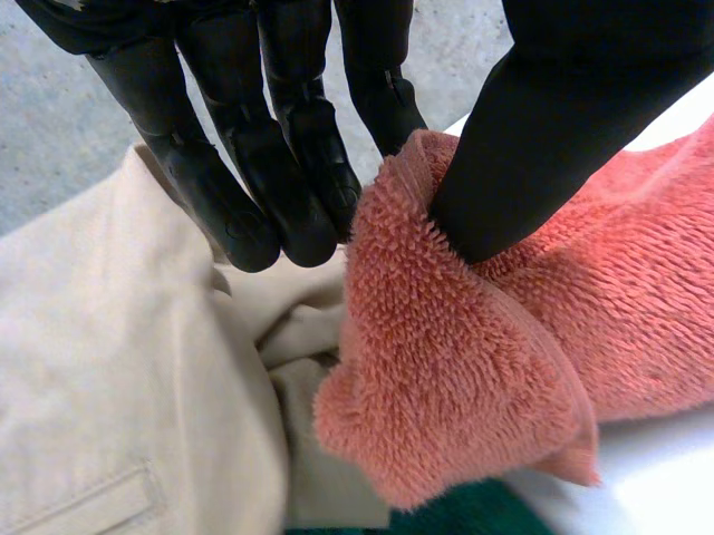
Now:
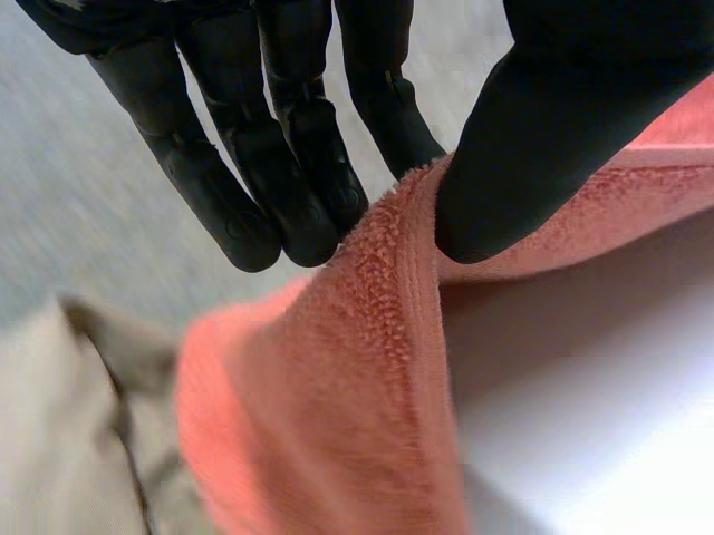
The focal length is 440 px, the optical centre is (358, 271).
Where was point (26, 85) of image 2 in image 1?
out of view
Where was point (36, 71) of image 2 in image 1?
out of view
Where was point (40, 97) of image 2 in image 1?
out of view
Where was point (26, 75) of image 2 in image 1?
out of view
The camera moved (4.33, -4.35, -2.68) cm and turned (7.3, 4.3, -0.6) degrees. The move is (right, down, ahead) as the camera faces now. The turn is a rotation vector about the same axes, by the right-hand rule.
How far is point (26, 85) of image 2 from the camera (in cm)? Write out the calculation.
Match in image 1: out of view, so can't triangulate
Estimated depth ≈ 45.9 cm
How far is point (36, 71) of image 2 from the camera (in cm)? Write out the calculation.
Match in image 1: out of view, so can't triangulate
Estimated depth ≈ 46.1 cm
